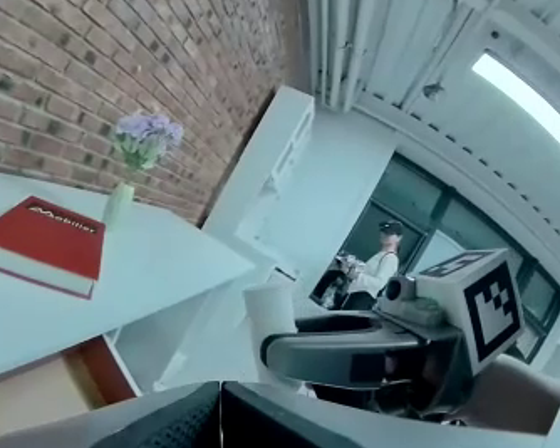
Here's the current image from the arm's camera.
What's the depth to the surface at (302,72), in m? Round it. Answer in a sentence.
I'd say 2.5m.

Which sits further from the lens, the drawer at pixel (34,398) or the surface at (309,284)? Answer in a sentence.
The surface at (309,284) is farther.

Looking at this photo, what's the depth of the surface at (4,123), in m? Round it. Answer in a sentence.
That's 0.4m.

